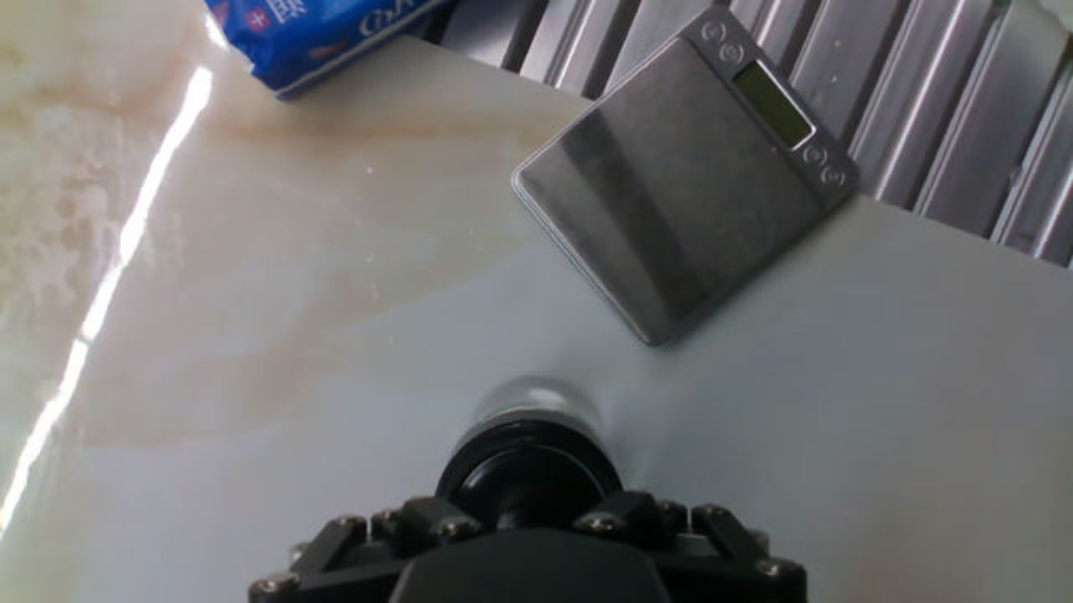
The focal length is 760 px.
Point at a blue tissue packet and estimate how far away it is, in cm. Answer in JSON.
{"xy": [299, 39], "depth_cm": 31.8}
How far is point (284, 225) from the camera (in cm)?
36.1
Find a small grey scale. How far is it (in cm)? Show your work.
Location: (691, 176)
Endpoints: (581, 267), (791, 91)
Span in pixels = √((791 − 581)² + (267 − 91)²) = 274 px
Actual span ≈ 12.5 cm
Distance = focal length × actual span / span in pixels = 760 × 12.5 / 274 = 34.7 cm
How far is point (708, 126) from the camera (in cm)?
34.3
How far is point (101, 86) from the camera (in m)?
0.361
